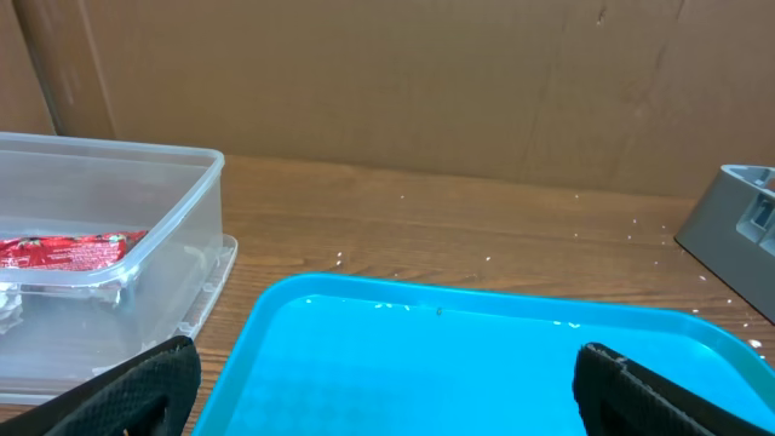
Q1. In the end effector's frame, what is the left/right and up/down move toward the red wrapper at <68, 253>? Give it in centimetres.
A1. The gripper should go 26 centimetres to the left and 9 centimetres down.

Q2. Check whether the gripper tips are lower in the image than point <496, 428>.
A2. No.

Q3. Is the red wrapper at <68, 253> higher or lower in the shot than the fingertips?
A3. In the shot, the red wrapper at <68, 253> appears higher than the fingertips.

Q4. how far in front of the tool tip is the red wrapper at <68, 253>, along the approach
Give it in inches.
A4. Around 8 inches to go.

